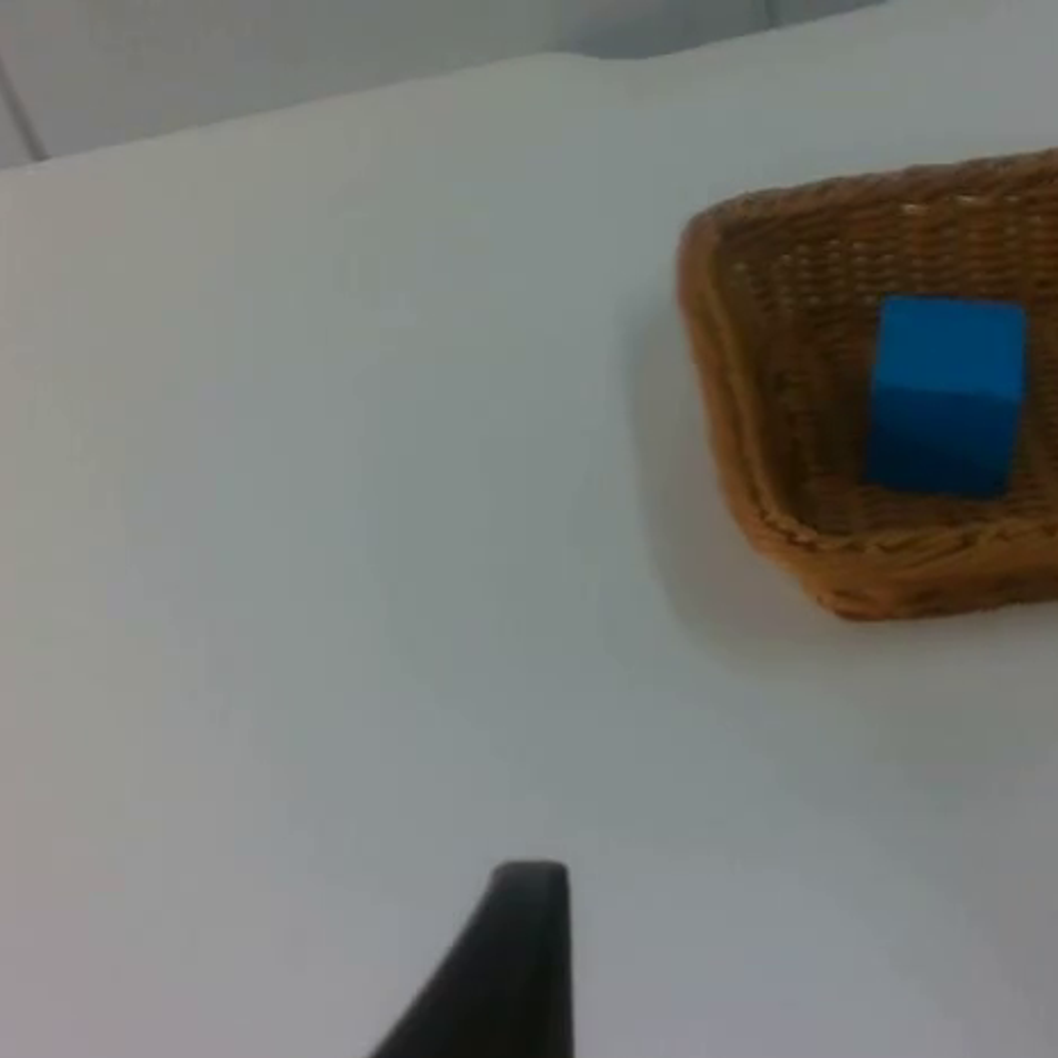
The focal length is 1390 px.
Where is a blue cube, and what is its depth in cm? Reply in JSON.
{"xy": [949, 353], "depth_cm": 48.6}
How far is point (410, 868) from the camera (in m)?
0.441
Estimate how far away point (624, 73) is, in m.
0.730
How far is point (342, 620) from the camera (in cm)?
50.8
